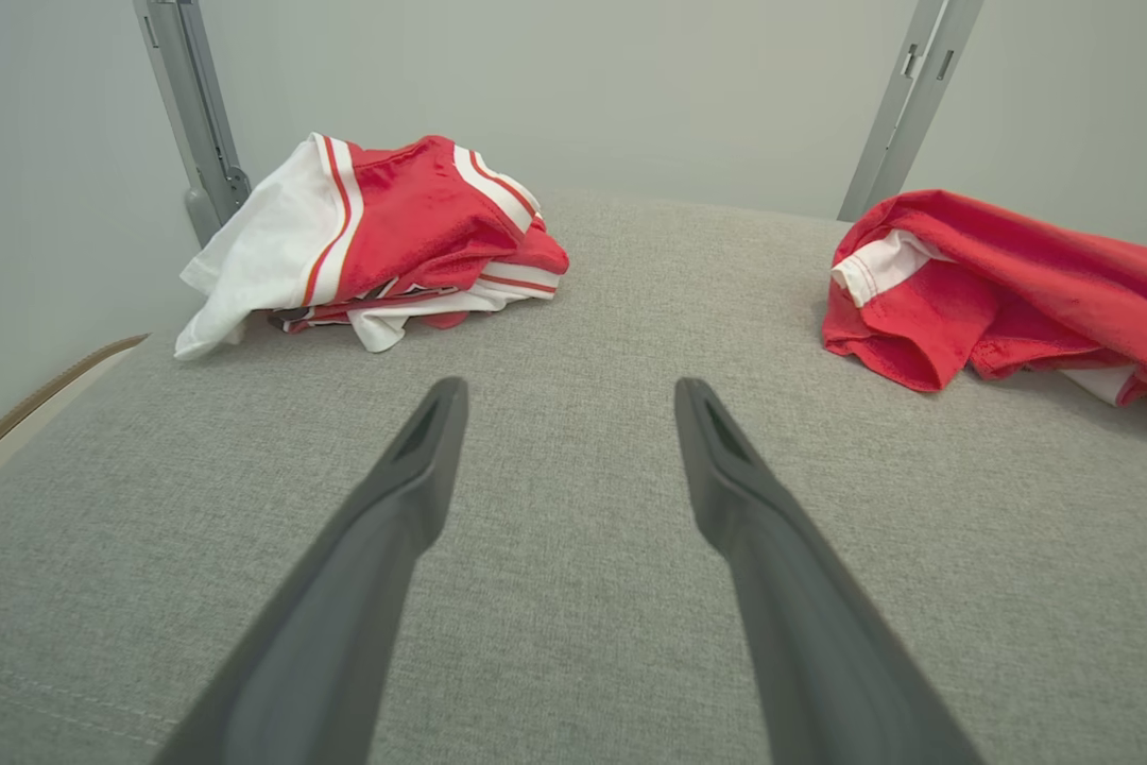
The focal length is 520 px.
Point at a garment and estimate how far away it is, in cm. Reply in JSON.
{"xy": [377, 237], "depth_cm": 26.3}
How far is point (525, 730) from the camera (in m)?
0.163
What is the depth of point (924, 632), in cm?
18.2
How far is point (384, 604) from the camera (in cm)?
6.9
